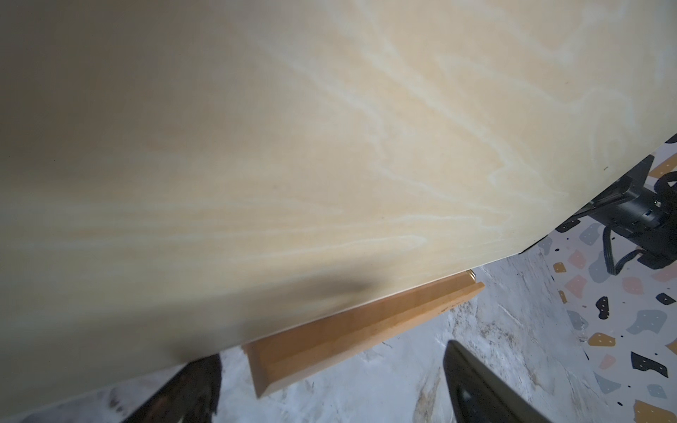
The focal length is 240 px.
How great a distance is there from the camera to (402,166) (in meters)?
0.062

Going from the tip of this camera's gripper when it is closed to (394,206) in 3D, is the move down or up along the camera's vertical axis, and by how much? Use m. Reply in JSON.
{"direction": "up", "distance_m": 0.055}

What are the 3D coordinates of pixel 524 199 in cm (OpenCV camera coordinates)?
(10.1, -1.0, 12.6)

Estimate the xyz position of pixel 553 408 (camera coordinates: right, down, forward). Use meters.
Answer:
(0.291, 0.233, 0.315)

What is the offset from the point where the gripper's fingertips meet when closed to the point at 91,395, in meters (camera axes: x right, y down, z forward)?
(-0.100, 0.017, 0.002)

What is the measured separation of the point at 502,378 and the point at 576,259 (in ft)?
1.373

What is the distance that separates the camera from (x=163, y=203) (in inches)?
1.71

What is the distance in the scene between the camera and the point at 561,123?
8.5 cm

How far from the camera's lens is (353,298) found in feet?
0.389

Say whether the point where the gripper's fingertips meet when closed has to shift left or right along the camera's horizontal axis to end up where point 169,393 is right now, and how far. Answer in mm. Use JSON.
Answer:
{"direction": "left", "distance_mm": 47}

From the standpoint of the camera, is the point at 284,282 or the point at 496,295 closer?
the point at 284,282

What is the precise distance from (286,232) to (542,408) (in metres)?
0.424

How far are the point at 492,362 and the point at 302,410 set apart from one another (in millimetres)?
242

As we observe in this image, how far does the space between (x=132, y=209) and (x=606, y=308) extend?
74.2 cm

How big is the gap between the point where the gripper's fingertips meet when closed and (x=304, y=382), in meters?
0.069

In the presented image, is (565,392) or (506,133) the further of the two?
(565,392)

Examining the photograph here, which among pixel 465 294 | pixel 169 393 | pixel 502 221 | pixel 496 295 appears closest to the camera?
pixel 169 393

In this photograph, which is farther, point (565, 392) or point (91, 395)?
point (565, 392)

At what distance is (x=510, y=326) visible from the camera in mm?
321

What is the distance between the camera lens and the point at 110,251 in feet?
0.148

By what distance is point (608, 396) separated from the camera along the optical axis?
457mm

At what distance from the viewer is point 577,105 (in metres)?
0.081

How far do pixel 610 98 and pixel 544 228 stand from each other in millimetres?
138

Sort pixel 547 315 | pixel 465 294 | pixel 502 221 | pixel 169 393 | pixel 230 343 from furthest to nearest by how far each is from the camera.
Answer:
pixel 547 315, pixel 465 294, pixel 502 221, pixel 230 343, pixel 169 393

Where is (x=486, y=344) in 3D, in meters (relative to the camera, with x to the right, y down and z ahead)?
(0.176, 0.134, 0.275)

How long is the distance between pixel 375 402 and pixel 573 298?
0.595 m

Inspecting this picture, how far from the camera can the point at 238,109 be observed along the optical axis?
0.039m
